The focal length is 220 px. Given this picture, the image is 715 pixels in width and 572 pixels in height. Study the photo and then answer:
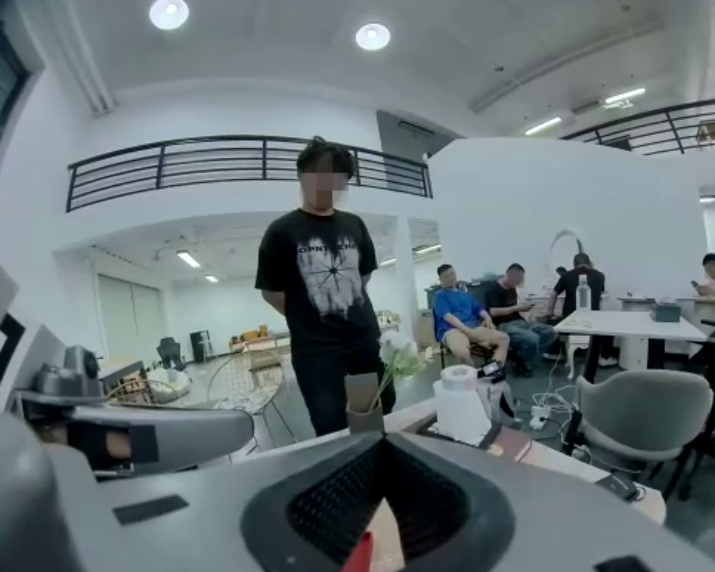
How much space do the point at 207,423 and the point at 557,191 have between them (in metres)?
3.44

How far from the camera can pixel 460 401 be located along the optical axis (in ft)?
1.14

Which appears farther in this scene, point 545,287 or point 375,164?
point 375,164

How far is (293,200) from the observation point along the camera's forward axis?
2.98 meters

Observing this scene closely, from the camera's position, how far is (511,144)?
2.52m

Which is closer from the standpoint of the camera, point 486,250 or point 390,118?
point 486,250

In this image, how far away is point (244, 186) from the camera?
2.74 meters

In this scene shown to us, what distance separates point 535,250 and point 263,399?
129.72 inches

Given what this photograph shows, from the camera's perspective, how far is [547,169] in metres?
2.15

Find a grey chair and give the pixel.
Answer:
[638, 416]

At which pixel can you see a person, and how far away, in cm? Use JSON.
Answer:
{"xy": [324, 290], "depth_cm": 79.2}

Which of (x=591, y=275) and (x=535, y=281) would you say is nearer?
(x=591, y=275)

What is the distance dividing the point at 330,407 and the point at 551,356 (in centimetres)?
240.6

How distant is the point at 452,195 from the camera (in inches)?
139.57

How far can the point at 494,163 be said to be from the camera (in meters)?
2.80

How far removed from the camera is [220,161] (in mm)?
2745

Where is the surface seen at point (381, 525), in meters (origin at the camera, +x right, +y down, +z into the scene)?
(0.023, 0.346, 0.216)

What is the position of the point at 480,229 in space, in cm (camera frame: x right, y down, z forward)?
(184.9, -90.8, 309.7)

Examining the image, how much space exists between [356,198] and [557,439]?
11.994 ft

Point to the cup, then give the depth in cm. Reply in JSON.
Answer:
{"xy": [463, 405], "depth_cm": 34.3}
